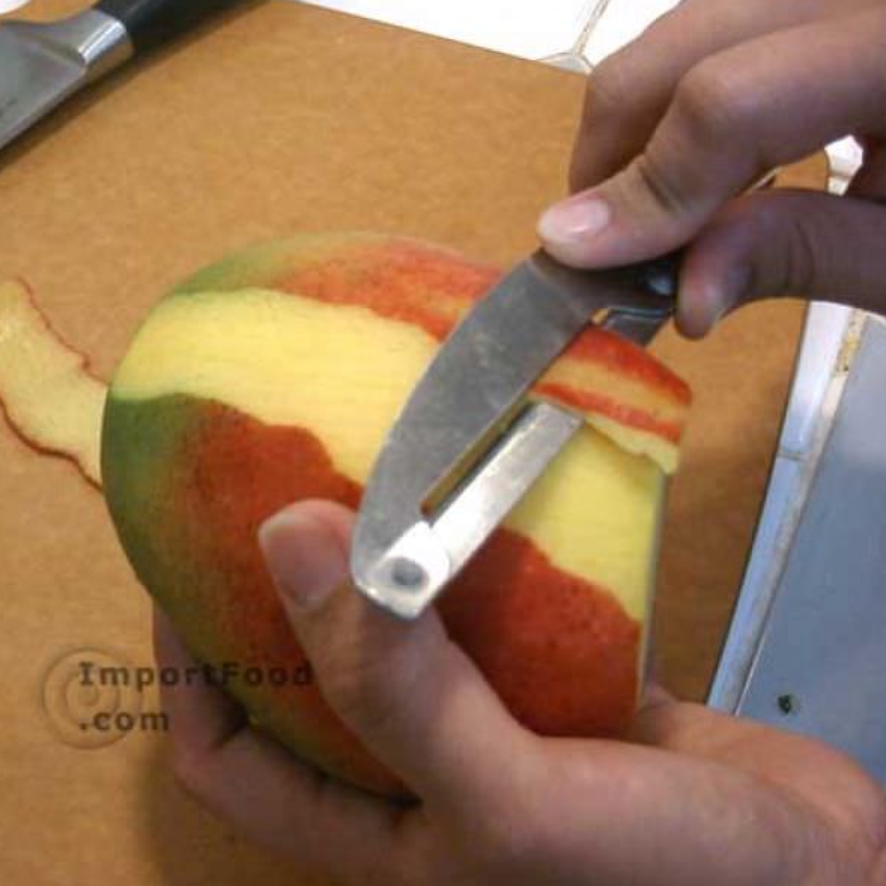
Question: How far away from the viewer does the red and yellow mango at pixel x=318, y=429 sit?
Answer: 327 millimetres

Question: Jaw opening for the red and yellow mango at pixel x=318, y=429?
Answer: 93 millimetres

